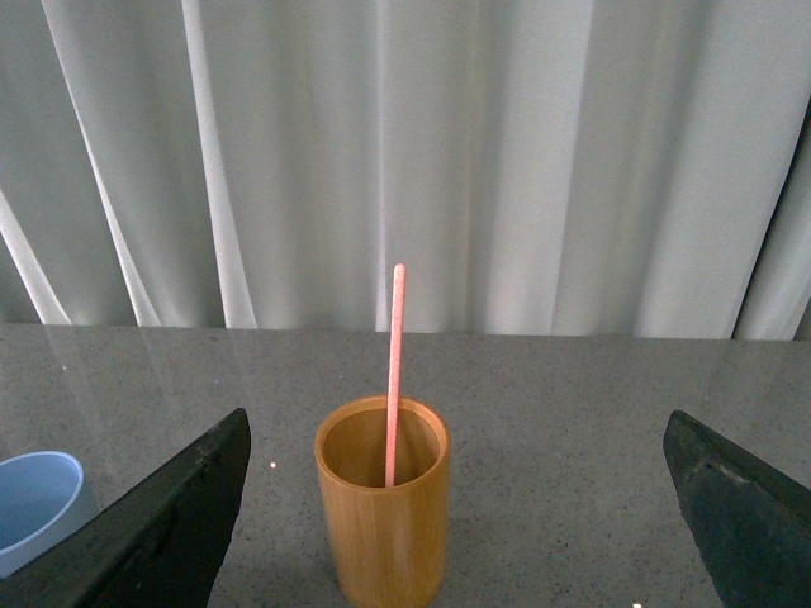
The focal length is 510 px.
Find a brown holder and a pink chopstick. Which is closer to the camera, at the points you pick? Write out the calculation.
Brown holder: pixel (387, 531), depth ≈ 29.4 cm
Pink chopstick: pixel (398, 298), depth ≈ 32.9 cm
Depths: 29.4 < 32.9
Answer: brown holder
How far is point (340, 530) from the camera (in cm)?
30.9
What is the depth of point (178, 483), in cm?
7.5
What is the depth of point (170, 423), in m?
0.53
